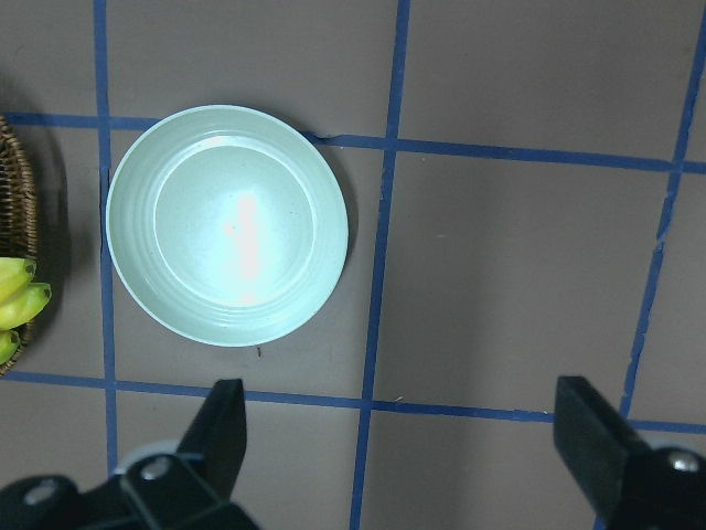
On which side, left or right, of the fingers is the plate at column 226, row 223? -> Left
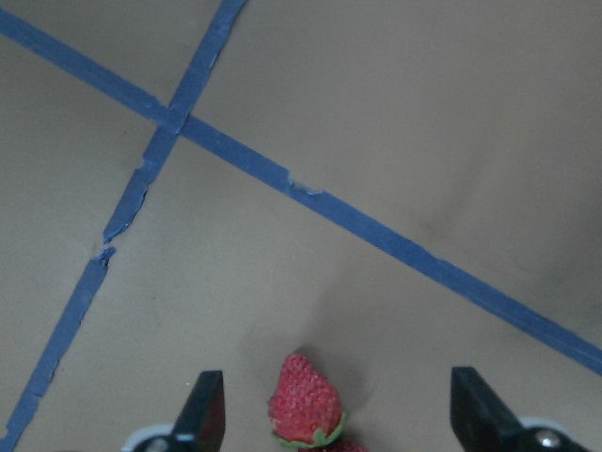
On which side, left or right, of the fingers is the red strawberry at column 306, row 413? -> Left
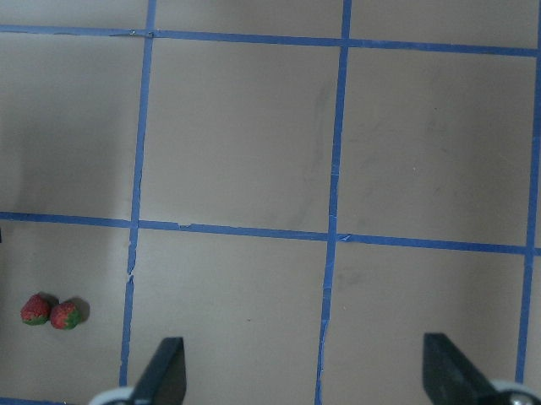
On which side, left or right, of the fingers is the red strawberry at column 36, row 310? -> Left
